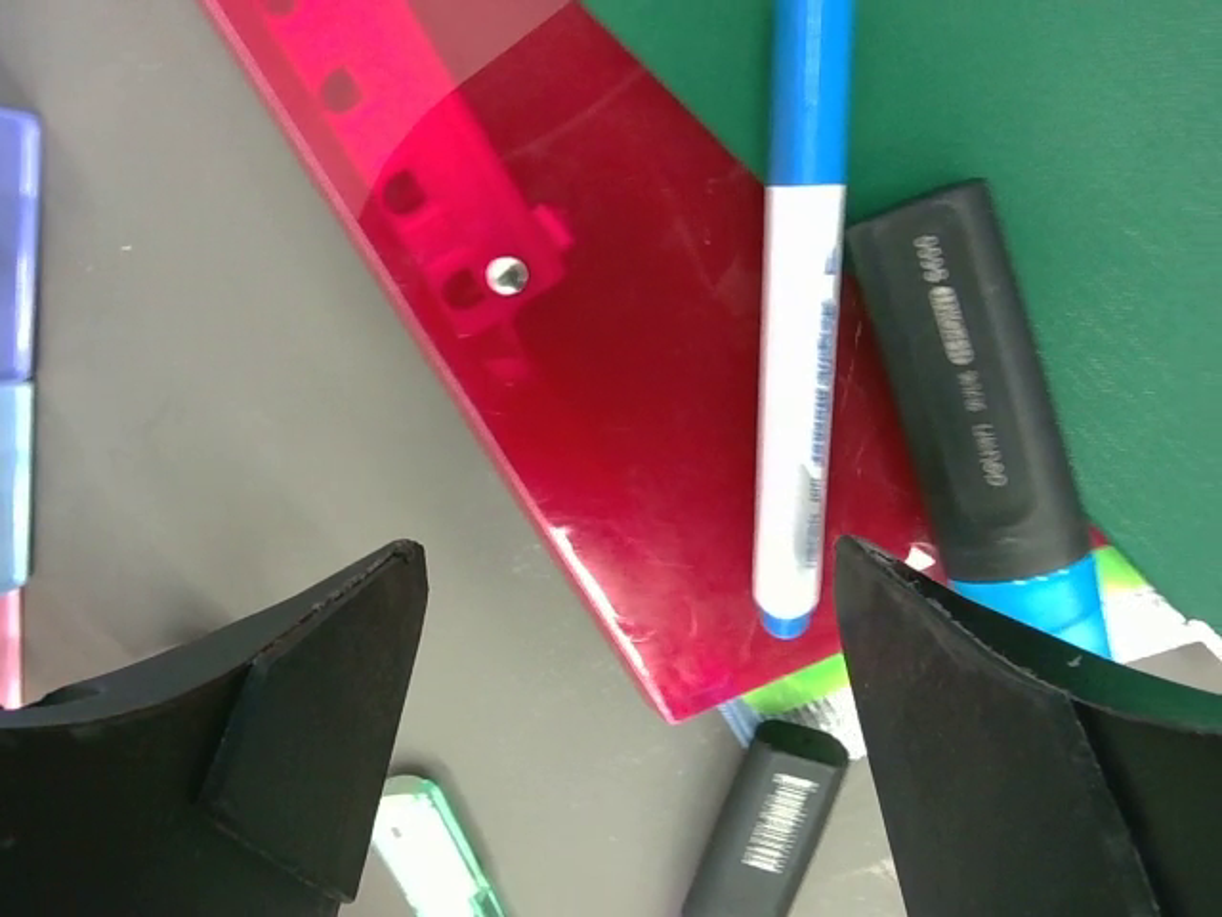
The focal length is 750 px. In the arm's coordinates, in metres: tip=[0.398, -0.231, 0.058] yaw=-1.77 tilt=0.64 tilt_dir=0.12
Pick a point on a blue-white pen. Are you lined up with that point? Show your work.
Blue-white pen: pixel (799, 383)
Going straight down, the gripper lands at: (649, 517)
Error right in the picture ≈ 0.032 m
Error up in the picture ≈ 0.035 m
Picture right, in the arm's axes = (cos(yaw), sin(yaw)) = (cos(-1.77), sin(-1.77)) = (-0.198, -0.980)
Picture up, in the arm's axes = (-sin(yaw), cos(yaw)) = (0.980, -0.198)
Move = error right * picture right + error up * picture up = 0.032 * (-0.198, -0.980) + 0.035 * (0.980, -0.198) = (0.028, -0.038) m
Target = tip + move = (0.398, -0.231) + (0.028, -0.038) = (0.426, -0.269) m
Distance to move = sqrt(0.028^2 + (-0.038)^2) = 0.047 m
Lined up (within 0.02 m)? 0.047 >= 0.02, so no
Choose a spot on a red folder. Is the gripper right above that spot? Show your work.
Red folder: pixel (611, 383)
Going straight down, the gripper lands at: (649, 517)
Error right in the picture ≈ -0.008 m
Error up in the picture ≈ 0.031 m
Picture right, in the arm's axes = (cos(yaw), sin(yaw)) = (cos(-1.77), sin(-1.77)) = (-0.198, -0.980)
Picture up, in the arm's axes = (-sin(yaw), cos(yaw)) = (0.980, -0.198)
Move = error right * picture right + error up * picture up = -0.008 * (-0.198, -0.980) + 0.031 * (0.980, -0.198) = (0.032, 0.002) m
Target = tip + move = (0.398, -0.231) + (0.032, 0.002) = (0.430, -0.229) m
Distance to move = sqrt(0.032^2 + 0.002^2) = 0.032 m
Lined up (within 0.02 m)? 0.032 >= 0.02, so no
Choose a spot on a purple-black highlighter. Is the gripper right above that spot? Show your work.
Purple-black highlighter: pixel (762, 820)
Going straight down, the gripper lands at: (649, 517)
Error right in the picture ≈ 0.028 m
Error up in the picture ≈ -0.077 m
Picture right, in the arm's axes = (cos(yaw), sin(yaw)) = (cos(-1.77), sin(-1.77)) = (-0.198, -0.980)
Picture up, in the arm's axes = (-sin(yaw), cos(yaw)) = (0.980, -0.198)
Move = error right * picture right + error up * picture up = 0.028 * (-0.198, -0.980) + (-0.077) * (0.980, -0.198) = (-0.081, -0.012) m
Target = tip + move = (0.398, -0.231) + (-0.081, -0.012) = (0.317, -0.243) m
Distance to move = sqrt((-0.081)^2 + (-0.012)^2) = 0.082 m
Lined up (within 0.02 m)? 0.082 >= 0.02, so no
